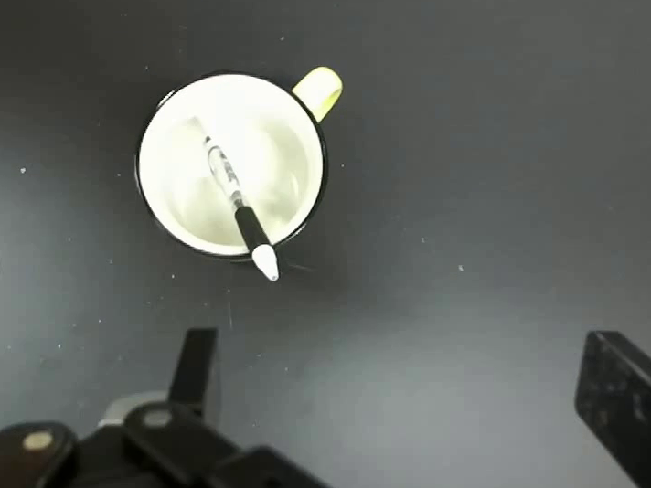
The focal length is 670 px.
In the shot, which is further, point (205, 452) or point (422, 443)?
point (422, 443)

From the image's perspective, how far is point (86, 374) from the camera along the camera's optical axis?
399 millimetres

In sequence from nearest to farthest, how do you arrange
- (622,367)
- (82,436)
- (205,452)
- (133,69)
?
(205,452)
(622,367)
(82,436)
(133,69)

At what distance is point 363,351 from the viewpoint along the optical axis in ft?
1.363

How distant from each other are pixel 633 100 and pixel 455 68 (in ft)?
0.377

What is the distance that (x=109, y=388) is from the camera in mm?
399

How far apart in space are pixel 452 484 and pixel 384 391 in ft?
0.230

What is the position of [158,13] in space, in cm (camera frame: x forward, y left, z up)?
(42.8, 10.7, 14.7)

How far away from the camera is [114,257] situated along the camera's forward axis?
0.408 m

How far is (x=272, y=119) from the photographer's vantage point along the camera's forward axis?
34.1cm

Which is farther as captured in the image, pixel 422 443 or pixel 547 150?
pixel 547 150

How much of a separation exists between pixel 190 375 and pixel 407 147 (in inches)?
12.75

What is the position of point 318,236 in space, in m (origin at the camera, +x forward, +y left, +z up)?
(0.421, 0.005, 0.005)

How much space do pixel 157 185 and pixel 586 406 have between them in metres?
0.233

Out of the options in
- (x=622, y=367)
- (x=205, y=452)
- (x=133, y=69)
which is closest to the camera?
(x=205, y=452)

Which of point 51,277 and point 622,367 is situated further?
point 51,277

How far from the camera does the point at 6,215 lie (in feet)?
1.330

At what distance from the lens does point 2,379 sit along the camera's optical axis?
0.394 meters

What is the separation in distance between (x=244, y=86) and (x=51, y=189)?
154 mm

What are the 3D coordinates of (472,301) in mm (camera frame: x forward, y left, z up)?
(424, -91, -36)

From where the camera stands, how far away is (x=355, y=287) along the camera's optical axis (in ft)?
1.375

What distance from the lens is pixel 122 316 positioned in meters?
0.405

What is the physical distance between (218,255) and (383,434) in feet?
0.535
